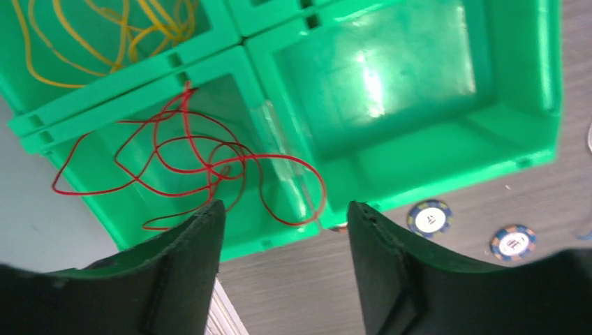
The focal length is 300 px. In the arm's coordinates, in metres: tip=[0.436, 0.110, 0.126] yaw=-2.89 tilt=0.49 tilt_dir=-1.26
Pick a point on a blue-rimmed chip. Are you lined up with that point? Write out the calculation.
Blue-rimmed chip: at (514, 239)
Spot straight below the gripper: (291, 181)
Error right in the image ≈ 0.211 m
Error up in the image ≈ -0.099 m
Image right, in the arm's axes = (cos(yaw), sin(yaw)) = (cos(-2.89), sin(-2.89)) = (-0.969, -0.249)
Image up, in the arm's axes = (-sin(yaw), cos(yaw)) = (0.249, -0.969)
Move = error right × image right + error up × image up = 0.211 × (-0.969, -0.249) + (-0.099) × (0.249, -0.969) = (-0.229, 0.043) m
New position = tip + move = (0.436, 0.110) + (-0.229, 0.043) = (0.207, 0.153) m
Distance to move = √((-0.229)² + 0.043²) = 0.233 m
Lined up (within 0.02 m)? 0.233 ≥ 0.02, so no
